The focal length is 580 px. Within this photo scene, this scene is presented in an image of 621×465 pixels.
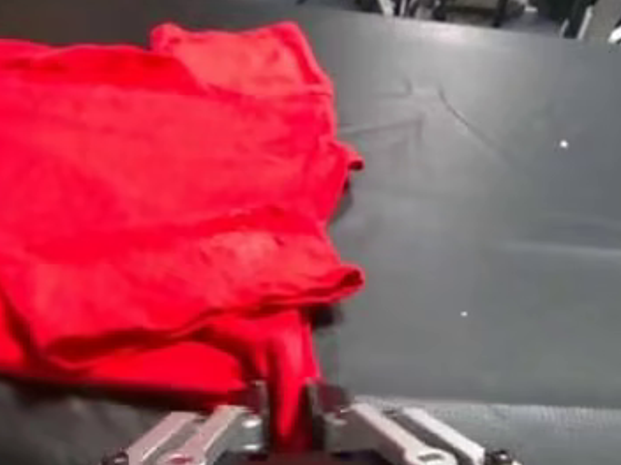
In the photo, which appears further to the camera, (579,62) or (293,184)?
(579,62)

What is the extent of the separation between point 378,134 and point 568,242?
15.4cm

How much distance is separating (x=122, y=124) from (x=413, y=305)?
0.760 ft

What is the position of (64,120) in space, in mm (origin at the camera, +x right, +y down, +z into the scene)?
(-168, -77, 387)

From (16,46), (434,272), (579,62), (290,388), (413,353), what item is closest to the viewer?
(290,388)

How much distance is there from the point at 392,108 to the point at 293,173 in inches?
6.04

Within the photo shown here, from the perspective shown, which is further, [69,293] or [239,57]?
[239,57]

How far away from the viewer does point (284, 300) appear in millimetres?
264

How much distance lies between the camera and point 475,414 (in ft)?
0.823

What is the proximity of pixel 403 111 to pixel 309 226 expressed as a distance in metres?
0.204

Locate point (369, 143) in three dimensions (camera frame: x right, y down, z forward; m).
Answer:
(0.041, -0.064, 0.427)

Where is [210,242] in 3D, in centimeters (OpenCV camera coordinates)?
(-5.0, 0.5, 28.7)

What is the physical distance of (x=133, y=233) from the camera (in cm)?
29.0

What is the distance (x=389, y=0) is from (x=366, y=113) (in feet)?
9.210

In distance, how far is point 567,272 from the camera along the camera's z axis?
0.335 meters

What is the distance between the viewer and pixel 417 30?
24.55 inches

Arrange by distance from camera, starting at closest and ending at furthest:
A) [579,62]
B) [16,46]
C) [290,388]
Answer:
[290,388] < [16,46] < [579,62]

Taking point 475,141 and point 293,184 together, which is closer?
point 293,184

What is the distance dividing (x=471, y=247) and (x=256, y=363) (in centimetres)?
15.5

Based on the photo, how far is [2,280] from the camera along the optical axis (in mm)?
253

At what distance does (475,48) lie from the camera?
0.595 metres

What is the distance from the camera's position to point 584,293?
1.053 ft

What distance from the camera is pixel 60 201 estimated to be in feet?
1.019
